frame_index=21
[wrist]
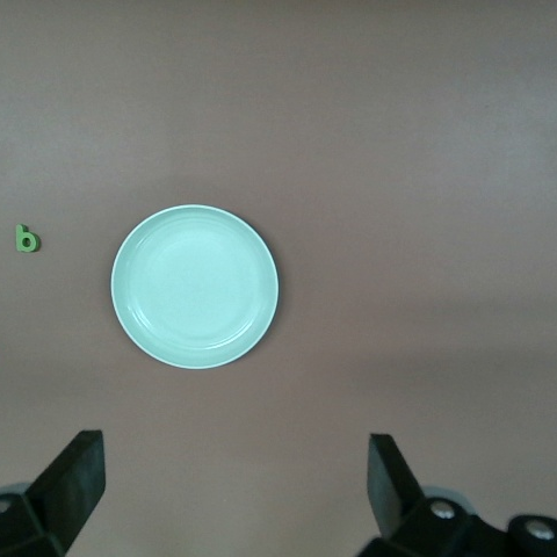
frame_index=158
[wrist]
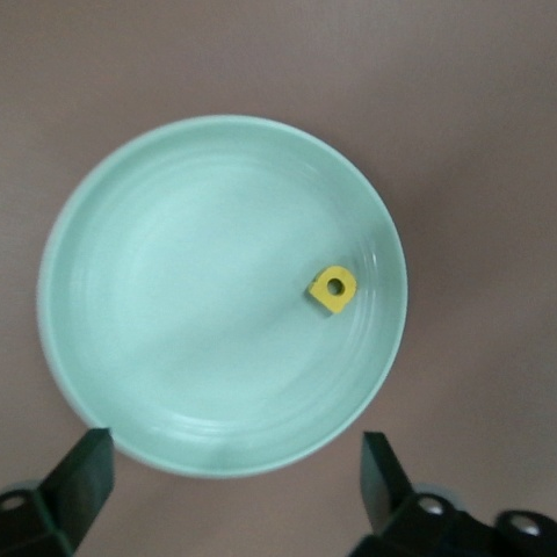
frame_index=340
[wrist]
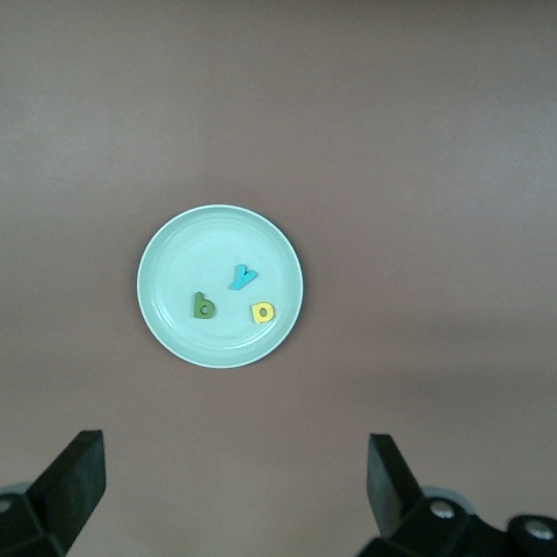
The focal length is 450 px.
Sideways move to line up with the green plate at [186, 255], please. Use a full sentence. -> The side-to-side move that centers the gripper on the green plate at [186, 255] is 8.8 centimeters left.
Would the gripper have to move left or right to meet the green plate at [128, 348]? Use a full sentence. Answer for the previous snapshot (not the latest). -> Relative to my fingers, the green plate at [128, 348] is on my left.
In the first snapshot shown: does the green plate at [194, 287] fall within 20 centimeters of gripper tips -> No
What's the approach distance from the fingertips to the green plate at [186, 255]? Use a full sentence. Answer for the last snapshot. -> The green plate at [186, 255] lies ahead of the gripper tips, along the gripper axis, by 39.5 centimeters.
